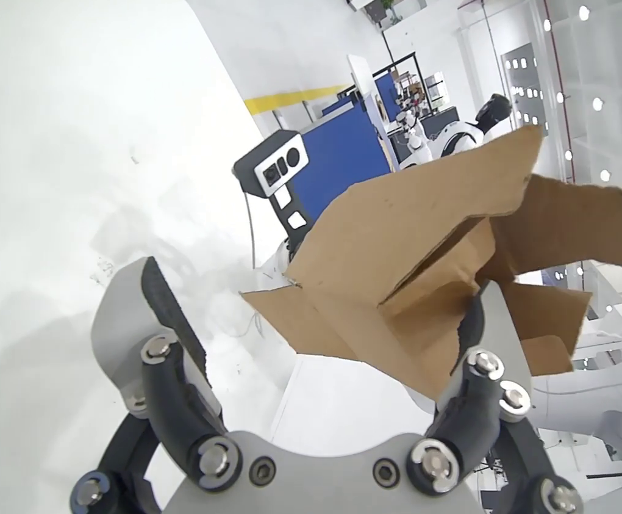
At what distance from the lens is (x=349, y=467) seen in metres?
0.059

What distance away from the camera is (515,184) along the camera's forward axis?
0.322 feet

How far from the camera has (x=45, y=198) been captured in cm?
25.0

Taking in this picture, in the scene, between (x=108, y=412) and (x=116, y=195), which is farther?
(x=116, y=195)

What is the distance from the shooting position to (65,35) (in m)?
0.297

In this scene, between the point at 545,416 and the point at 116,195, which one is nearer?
the point at 116,195

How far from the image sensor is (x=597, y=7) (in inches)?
158.14

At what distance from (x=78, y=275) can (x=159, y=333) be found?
231 mm

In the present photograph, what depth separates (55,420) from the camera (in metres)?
0.211

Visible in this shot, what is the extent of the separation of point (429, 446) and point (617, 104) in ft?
23.507

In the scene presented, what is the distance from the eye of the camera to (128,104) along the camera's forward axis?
0.345 m

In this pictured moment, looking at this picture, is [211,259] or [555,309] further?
[211,259]

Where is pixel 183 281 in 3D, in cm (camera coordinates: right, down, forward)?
(-15.0, 2.8, 34.5)

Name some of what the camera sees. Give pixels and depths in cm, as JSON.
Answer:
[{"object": "carton", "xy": [406, 244], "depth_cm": 11.8}]

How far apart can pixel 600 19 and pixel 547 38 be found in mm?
1132

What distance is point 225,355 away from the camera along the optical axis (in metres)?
0.367

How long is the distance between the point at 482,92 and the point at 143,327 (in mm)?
7603

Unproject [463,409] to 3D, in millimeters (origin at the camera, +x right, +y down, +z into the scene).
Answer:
(38, 38, 69)
